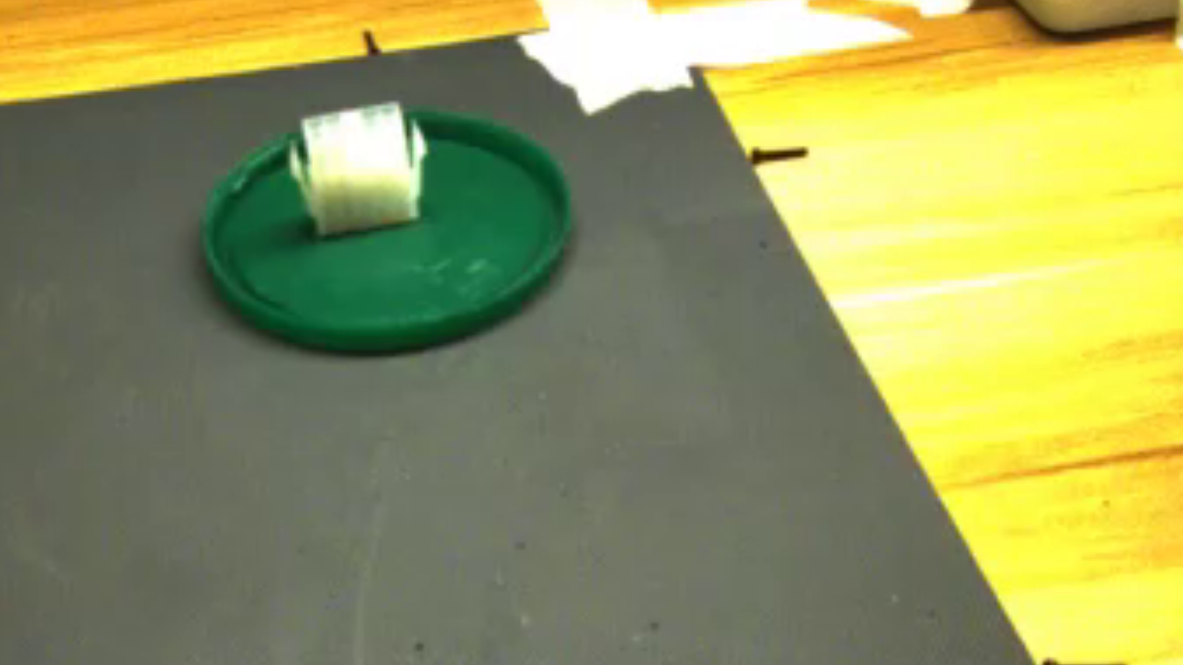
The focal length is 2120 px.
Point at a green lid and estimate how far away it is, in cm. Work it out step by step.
Position in the image: (446, 274)
Edge pixels: (212, 270), (569, 200)
Apparent size = √((569 - 212)² + (270 - 200)²) = 364 px
True size ≈ 7.7 cm
Depth = focal length × true size / apparent size = 2120 × 7.7 / 364 = 44.8 cm
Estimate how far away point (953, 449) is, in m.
0.39
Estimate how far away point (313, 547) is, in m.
0.38
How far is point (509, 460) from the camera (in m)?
0.39
